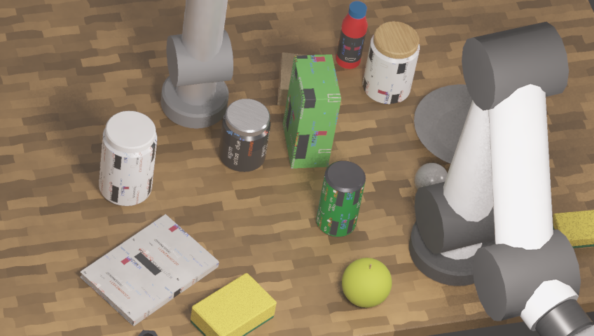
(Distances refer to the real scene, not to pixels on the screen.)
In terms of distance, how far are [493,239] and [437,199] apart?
126 millimetres

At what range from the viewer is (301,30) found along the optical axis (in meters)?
4.118

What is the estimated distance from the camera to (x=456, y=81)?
13.392 feet

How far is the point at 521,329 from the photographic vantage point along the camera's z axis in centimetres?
470.2

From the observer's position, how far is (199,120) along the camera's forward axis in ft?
12.878

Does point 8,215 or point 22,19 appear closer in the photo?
point 8,215

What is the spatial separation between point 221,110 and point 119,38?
250 millimetres

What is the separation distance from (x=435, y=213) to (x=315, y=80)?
30.3 centimetres

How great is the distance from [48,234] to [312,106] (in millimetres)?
469

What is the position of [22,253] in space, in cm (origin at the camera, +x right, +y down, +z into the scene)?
(-43.4, 13.6, 373.3)

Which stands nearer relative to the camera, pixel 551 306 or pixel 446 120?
pixel 551 306

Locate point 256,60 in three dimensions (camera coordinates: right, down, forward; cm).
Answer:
(-6.9, -18.5, 406.0)

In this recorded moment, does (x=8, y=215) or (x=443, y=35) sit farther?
(x=443, y=35)

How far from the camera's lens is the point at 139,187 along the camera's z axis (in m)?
3.786

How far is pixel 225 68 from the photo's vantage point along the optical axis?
3.865 meters

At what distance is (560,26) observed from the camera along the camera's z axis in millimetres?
4198

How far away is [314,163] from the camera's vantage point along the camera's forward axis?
3.909 metres
